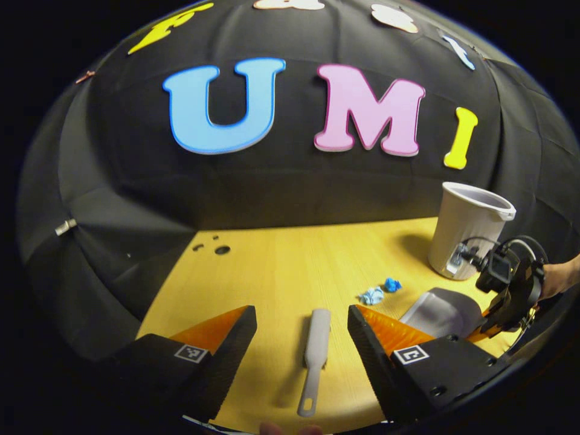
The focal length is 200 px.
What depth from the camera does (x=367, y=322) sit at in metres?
0.103

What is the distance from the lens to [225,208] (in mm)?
536

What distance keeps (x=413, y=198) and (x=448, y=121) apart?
1.129 feet

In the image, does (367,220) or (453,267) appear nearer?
(453,267)

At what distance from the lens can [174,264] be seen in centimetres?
52.4

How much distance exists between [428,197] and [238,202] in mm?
646

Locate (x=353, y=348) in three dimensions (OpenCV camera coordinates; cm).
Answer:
(11.8, 29.0, 28.0)

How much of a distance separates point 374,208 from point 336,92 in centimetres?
41.1

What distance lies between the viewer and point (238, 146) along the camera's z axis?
0.421m

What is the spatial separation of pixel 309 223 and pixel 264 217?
5.53 inches

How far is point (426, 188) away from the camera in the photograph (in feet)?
1.787

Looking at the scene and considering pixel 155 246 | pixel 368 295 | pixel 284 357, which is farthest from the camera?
pixel 155 246

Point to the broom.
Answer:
(315, 351)

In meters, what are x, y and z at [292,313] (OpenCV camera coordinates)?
(0.001, 0.241, 0.380)

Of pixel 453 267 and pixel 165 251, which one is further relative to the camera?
pixel 165 251

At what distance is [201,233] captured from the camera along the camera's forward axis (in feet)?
2.208

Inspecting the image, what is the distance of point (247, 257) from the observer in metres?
0.568

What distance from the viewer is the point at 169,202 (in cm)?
49.7
